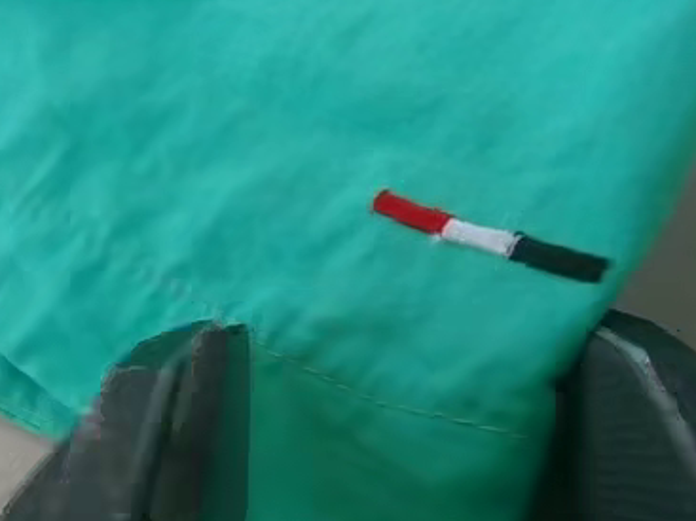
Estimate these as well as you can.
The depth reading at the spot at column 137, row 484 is 60 millimeters.
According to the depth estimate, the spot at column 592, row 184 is 90 millimeters from the camera.
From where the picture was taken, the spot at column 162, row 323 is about 105 millimeters away.
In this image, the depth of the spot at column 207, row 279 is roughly 105 millimeters.
